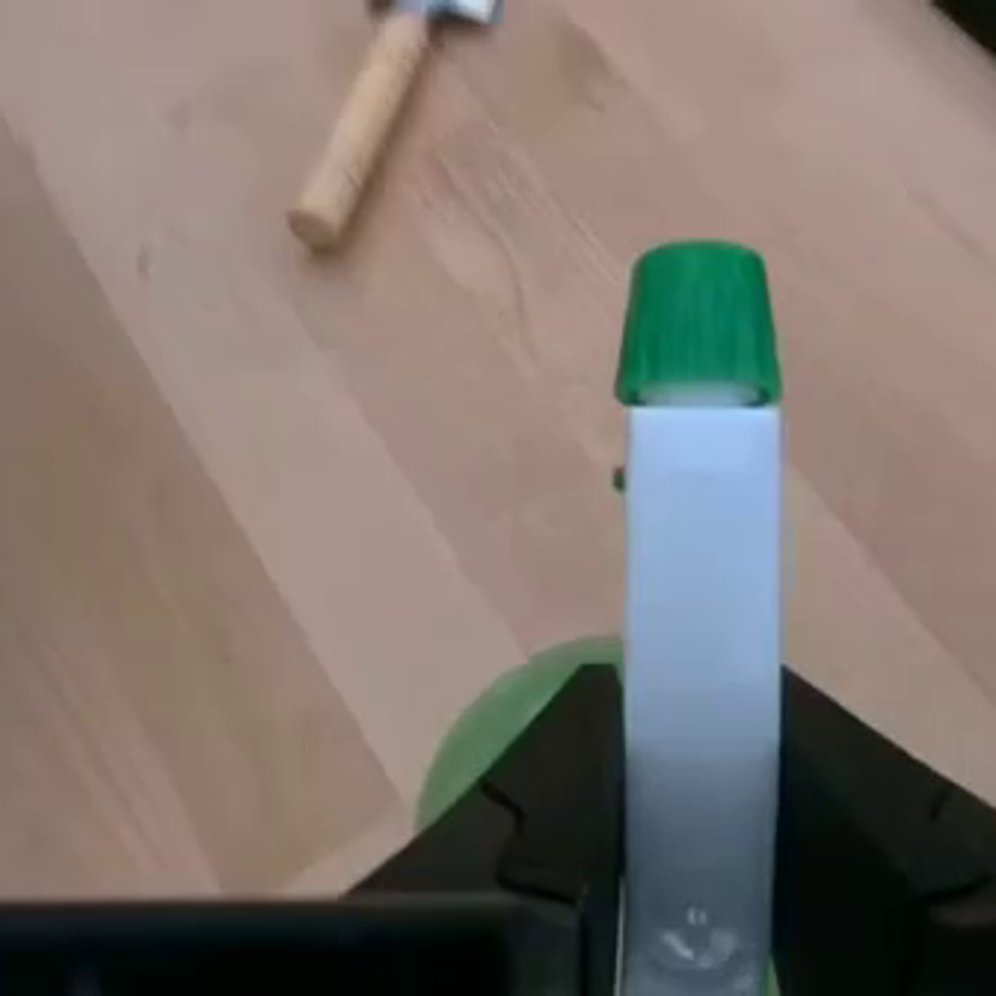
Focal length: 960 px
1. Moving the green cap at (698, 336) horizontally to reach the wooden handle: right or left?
left
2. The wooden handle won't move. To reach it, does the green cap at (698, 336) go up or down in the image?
up
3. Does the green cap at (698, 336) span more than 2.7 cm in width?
no
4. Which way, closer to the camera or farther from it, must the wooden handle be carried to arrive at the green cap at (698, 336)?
closer
